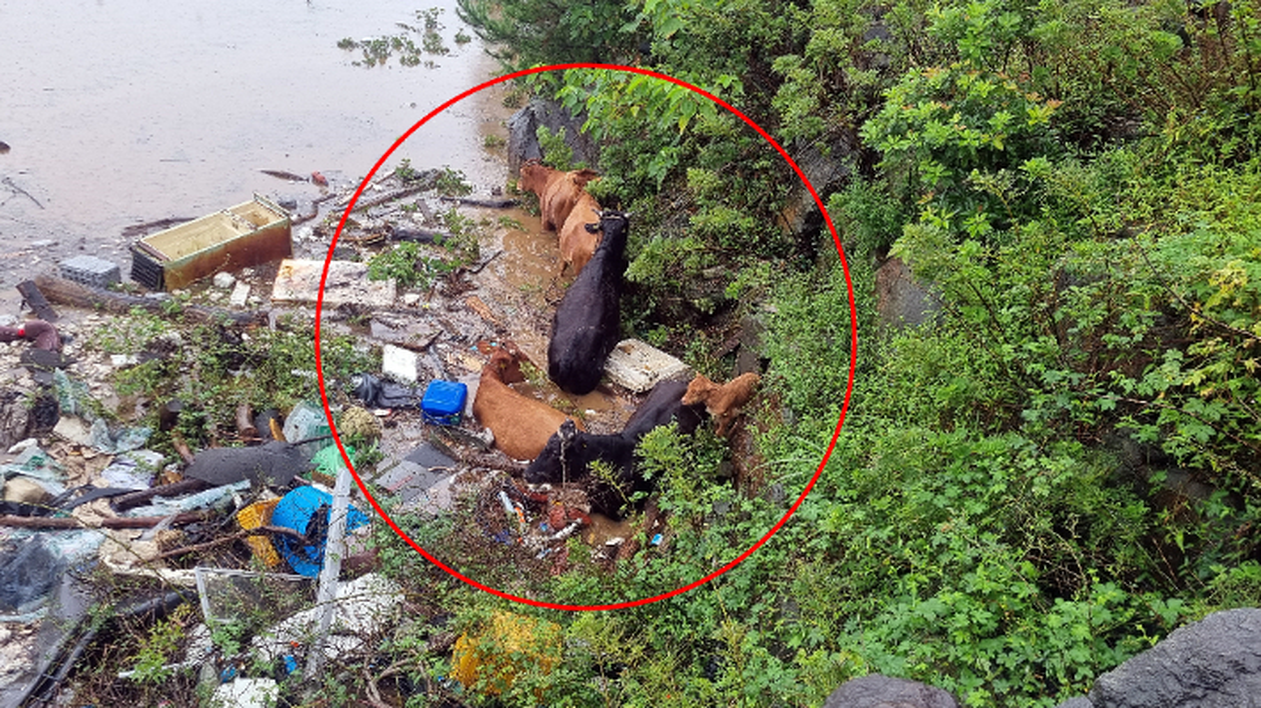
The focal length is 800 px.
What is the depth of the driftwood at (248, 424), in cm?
590.2
